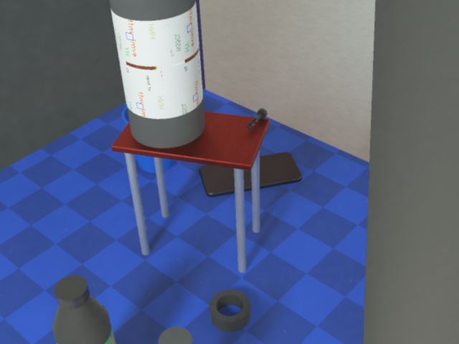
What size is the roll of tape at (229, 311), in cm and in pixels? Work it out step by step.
Real size: about 5.1 cm
Opposite edges: (229, 289), (229, 332)
Apparent size = 332 - 289 = 43 px
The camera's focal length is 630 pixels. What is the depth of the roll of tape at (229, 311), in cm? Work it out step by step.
Distance from the camera = focal length * real size / apparent size = 630 * 5.1 / 43 = 74.7 cm
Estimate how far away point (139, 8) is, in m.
0.61
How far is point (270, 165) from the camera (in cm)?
96.3
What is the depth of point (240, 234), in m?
0.76
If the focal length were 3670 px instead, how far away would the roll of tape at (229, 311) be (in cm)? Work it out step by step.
Distance from the camera = focal length * real size / apparent size = 3670 * 5.1 / 43 = 435.3 cm
